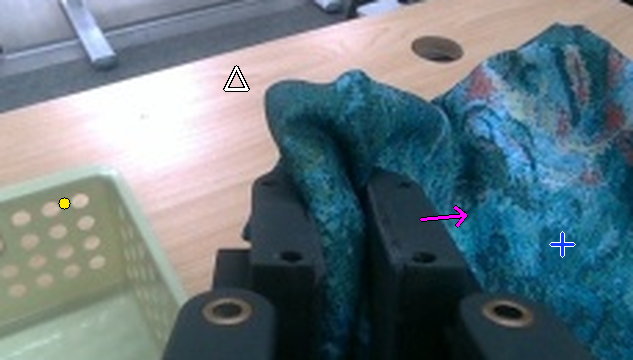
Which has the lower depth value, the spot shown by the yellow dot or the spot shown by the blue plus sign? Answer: spot shown by the blue plus sign
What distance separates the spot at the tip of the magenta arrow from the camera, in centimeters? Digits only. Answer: 15.5
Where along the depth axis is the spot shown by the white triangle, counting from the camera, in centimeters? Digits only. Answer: 52.4
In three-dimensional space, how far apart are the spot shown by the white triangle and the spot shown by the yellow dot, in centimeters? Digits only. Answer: 25.2
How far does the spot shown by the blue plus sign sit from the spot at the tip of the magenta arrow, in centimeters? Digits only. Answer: 2.6
